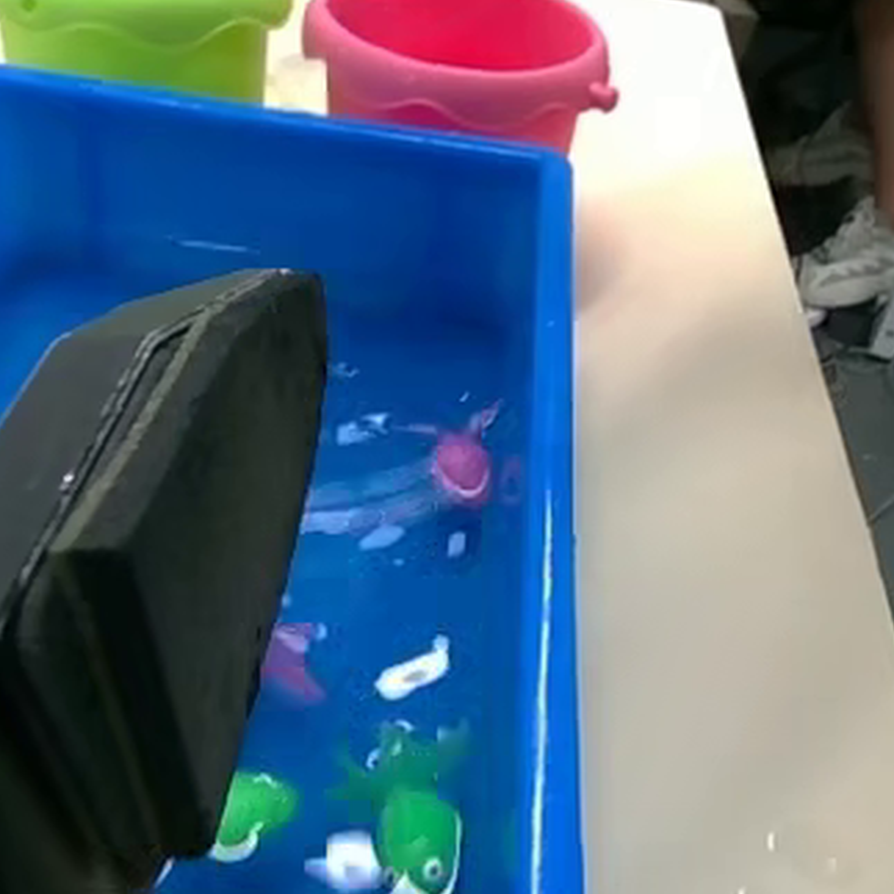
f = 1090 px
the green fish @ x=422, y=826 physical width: 0.7in
